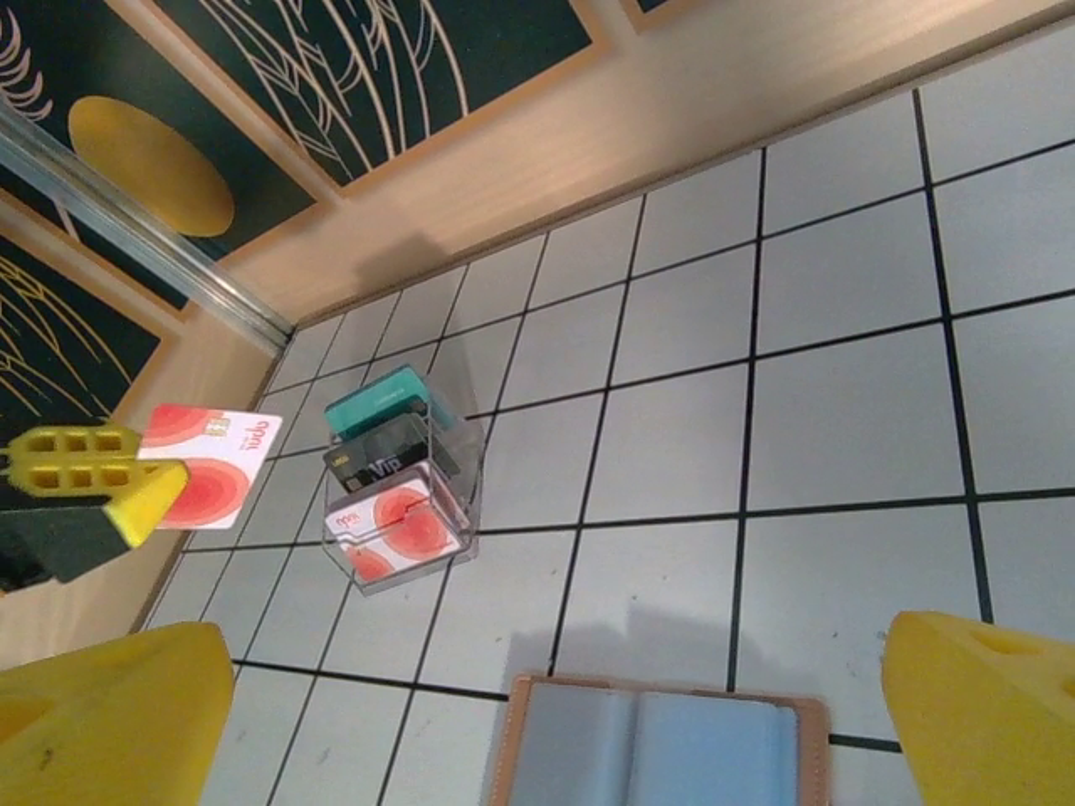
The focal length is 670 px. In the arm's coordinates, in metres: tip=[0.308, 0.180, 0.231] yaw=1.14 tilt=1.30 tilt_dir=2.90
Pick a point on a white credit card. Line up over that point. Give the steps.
White credit card: pixel (210, 467)
Spot straight below the gripper: below the picture
Error right in the picture ≈ -0.211 m
Error up in the picture ≈ 0.155 m
Picture right, in the arm's axes = (cos(yaw), sin(yaw)) = (cos(1.14), sin(1.14)) = (0.418, 0.909)
Picture up, in the arm's axes = (-sin(yaw), cos(yaw)) = (-0.909, 0.418)
Move = error right × picture right + error up × picture up = -0.211 × (0.418, 0.909) + 0.155 × (-0.909, 0.418) = (-0.229, -0.127) m
Target = tip + move = (0.308, 0.180) + (-0.229, -0.127) = (0.079, 0.053) m
Length of the move = √((-0.229)² + (-0.127)²) = 0.262 m
Lined up before the move (within 0.02 m)? 0.262 ≥ 0.02, so no
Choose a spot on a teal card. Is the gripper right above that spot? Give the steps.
Teal card: pixel (378, 403)
Spot straight below the gripper: below the picture
Error right in the picture ≈ -0.236 m
Error up in the picture ≈ 0.295 m
Picture right, in the arm's axes = (cos(yaw), sin(yaw)) = (cos(1.14), sin(1.14)) = (0.418, 0.909)
Picture up, in the arm's axes = (-sin(yaw), cos(yaw)) = (-0.909, 0.418)
Move = error right × picture right + error up × picture up = -0.236 × (0.418, 0.909) + 0.295 × (-0.909, 0.418) = (-0.367, -0.091) m
Target = tip + move = (0.308, 0.180) + (-0.367, -0.091) = (-0.059, 0.089) m
Length of the move = √((-0.367)² + (-0.091)²) = 0.378 m
Lined up (within 0.02 m)? 0.378 ≥ 0.02, so no
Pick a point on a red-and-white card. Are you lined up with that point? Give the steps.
Red-and-white card: pixel (395, 521)
Spot straight below the gripper: below the picture
Error right in the picture ≈ -0.236 m
Error up in the picture ≈ 0.213 m
Picture right, in the arm's axes = (cos(yaw), sin(yaw)) = (cos(1.14), sin(1.14)) = (0.418, 0.909)
Picture up, in the arm's axes = (-sin(yaw), cos(yaw)) = (-0.909, 0.418)
Move = error right × picture right + error up × picture up = -0.236 × (0.418, 0.909) + 0.213 × (-0.909, 0.418) = (-0.292, -0.125) m
Target = tip + move = (0.308, 0.180) + (-0.292, -0.125) = (0.016, 0.055) m
Length of the move = √((-0.292)² + (-0.125)²) = 0.318 m
Lined up (within 0.02 m)? 0.318 ≥ 0.02, so no
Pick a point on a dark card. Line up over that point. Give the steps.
Dark card: pixel (373, 457)
Spot straight below the gripper: below the picture
Error right in the picture ≈ -0.251 m
Error up in the picture ≈ 0.264 m
Picture right, in the arm's axes = (cos(yaw), sin(yaw)) = (cos(1.14), sin(1.14)) = (0.418, 0.909)
Picture up, in the arm's axes = (-sin(yaw), cos(yaw)) = (-0.909, 0.418)
Move = error right × picture right + error up × picture up = -0.251 × (0.418, 0.909) + 0.264 × (-0.909, 0.418) = (-0.345, -0.118) m
Target = tip + move = (0.308, 0.180) + (-0.345, -0.118) = (-0.037, 0.062) m
Length of the move = √((-0.345)² + (-0.118)²) = 0.365 m
Lined up before the move (within 0.02 m)? 0.365 ≥ 0.02, so no
